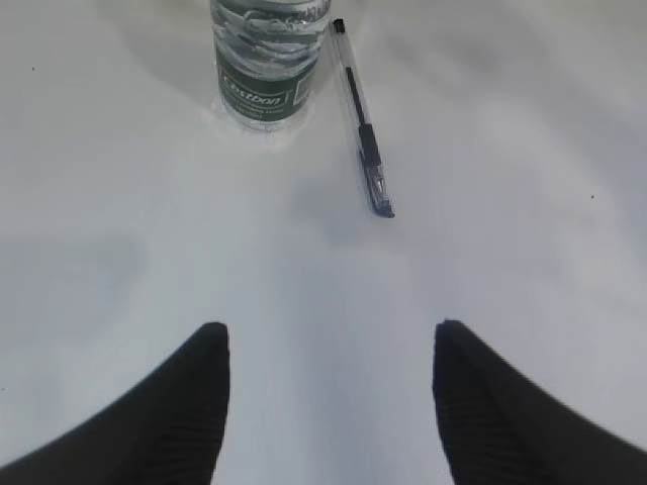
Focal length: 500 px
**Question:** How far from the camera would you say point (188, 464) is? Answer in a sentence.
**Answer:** The estimated depth of point (188, 464) from the camera is 89 millimeters.

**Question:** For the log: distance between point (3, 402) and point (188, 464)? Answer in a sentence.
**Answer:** Between point (3, 402) and point (188, 464), the distance is 259 millimeters.

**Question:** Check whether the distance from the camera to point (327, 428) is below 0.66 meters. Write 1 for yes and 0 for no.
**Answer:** 1

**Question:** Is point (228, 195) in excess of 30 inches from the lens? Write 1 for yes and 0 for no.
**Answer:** 0

